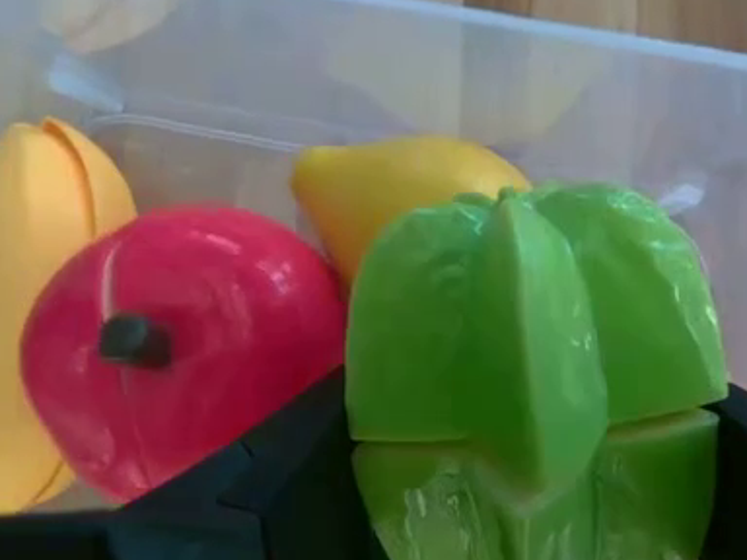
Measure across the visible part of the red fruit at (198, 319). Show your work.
True size ≈ 5.6 cm
Edges: (42, 416), (312, 250)
Size in the image = √((312 − 42)² + (416 − 250)²) = 317 px
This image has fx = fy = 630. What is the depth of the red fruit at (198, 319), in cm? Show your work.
Depth = focal length × true size / size in the image = 630 × 5.6 / 317 = 11.1 cm
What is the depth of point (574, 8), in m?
0.16
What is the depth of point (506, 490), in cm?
7.6
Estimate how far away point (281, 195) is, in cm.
16.2
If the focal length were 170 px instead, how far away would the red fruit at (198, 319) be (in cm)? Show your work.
Depth = focal length × true size / size in the image = 170 × 5.6 / 317 = 3.0 cm
